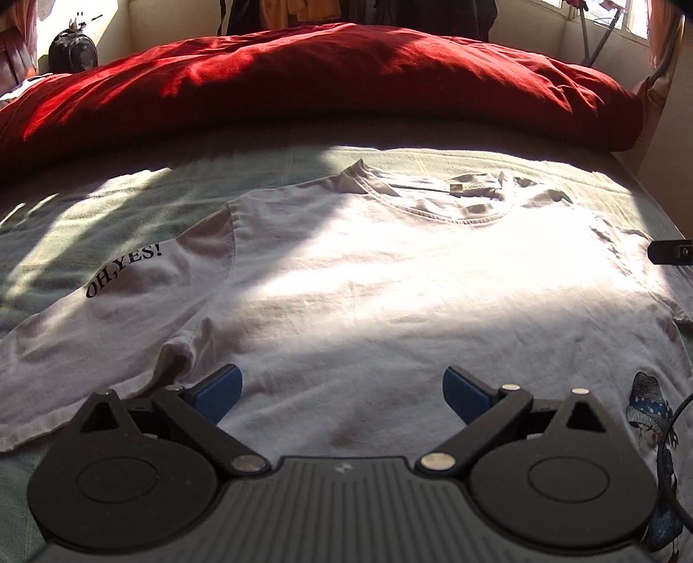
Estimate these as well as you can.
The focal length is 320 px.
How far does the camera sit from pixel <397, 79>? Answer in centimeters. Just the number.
41.6
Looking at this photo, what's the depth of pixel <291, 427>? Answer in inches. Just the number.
6.5
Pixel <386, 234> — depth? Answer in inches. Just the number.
10.8
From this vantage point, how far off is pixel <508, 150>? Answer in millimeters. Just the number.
425
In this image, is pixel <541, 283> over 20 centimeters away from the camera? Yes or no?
yes
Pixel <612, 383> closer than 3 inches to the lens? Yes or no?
no
